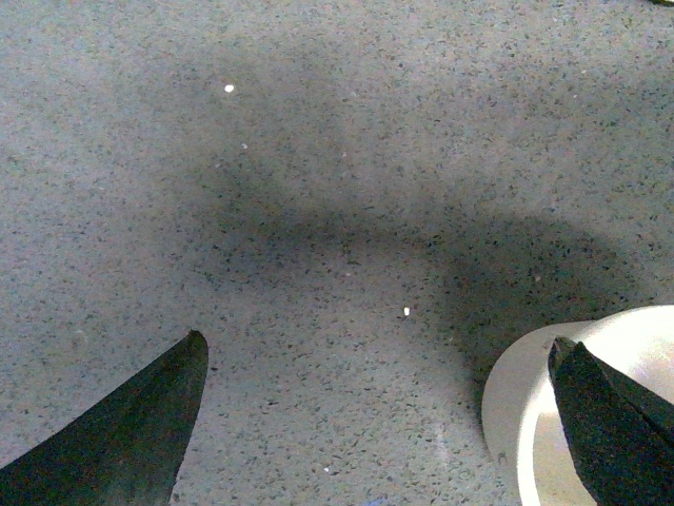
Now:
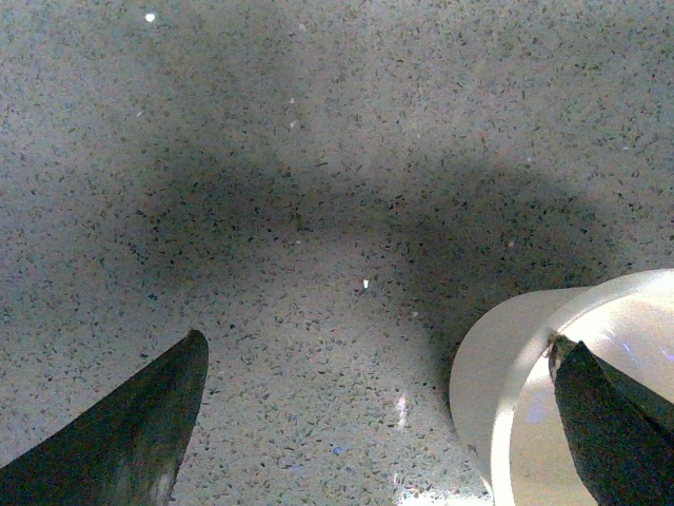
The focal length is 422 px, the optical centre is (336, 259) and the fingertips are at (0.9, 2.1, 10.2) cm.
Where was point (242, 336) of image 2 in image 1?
[298, 355]
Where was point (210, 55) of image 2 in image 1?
[276, 117]
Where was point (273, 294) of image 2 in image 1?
[326, 319]
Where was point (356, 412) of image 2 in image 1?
[397, 426]
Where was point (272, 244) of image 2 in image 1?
[325, 275]
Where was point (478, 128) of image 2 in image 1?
[507, 176]
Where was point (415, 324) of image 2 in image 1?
[451, 348]
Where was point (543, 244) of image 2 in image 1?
[568, 279]
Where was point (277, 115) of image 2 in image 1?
[331, 166]
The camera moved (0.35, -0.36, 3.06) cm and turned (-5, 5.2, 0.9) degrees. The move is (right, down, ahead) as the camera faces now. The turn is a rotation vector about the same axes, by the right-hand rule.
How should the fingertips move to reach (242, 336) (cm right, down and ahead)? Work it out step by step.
Same point in image 1: (298, 355)
Lens distortion: small
With the camera's turn undone = (298, 355) rotated by (5, -5.2, -0.9) degrees = (261, 319)
Shift in x = 261 − 242 = 19 px
Pixels from centre = 261 − 336 = -75 px
Depth = (focal length × move right − pixels from centre × move ahead) / shift = (422 × 0.35 − (-75) × 3.06) / 19 = (147.7 − (-229.5)) / 19 = 377.2 / 19 = 19.9 cm
Right of the camera = (x − centre x) × depth / focal length = (242 − 336) × 19.9 / 422 = -4.4 cm
Down from the camera = (y − centre y) × depth / focal length = (336 − 259) × 19.9 / 422 = 3.6 cm
From the fingertips = (right, down, depth) − fingertips = (-4.4, 3.6, 19.9) − (0.9, 2.1, 10.2) = (-5.3, 1.5, 9.7) cm
Between the fingers? no
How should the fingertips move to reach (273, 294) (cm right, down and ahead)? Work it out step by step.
Same point in image 1: (326, 319)
Lens distortion: small, but the shift is too small to rely on once the turn is undone
Estimated depth ≈ 19.4 cm
Right of the camera = (x − centre x) × depth / focal length = (273 − 336) × 19.4 / 422 = -2.9 cm
Down from the camera = (y − centre y) × depth / focal length = (294 − 259) × 19.4 / 422 = 1.6 cm
From the fingertips = (right, down, depth) − fingertips = (-2.9, 1.6, 19.4) − (0.9, 2.1, 10.2) = (-3.8, -0.5, 9.2) cm
Between the fingers? no
